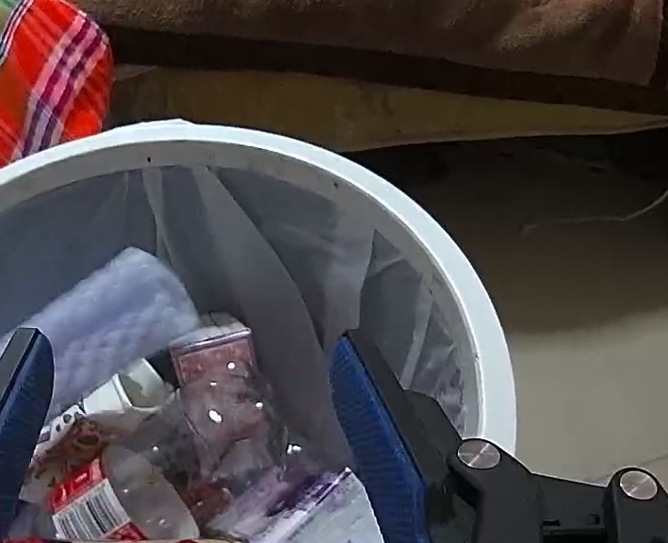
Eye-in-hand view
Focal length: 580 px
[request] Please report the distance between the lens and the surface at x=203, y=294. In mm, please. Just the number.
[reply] 283
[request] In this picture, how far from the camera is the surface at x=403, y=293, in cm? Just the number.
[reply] 22.3
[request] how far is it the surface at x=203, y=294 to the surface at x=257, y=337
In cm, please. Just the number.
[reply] 3.7
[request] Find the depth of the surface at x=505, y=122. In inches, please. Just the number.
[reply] 26.3
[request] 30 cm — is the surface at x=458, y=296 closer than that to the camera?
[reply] Yes
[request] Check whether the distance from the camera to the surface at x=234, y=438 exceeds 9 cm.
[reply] Yes
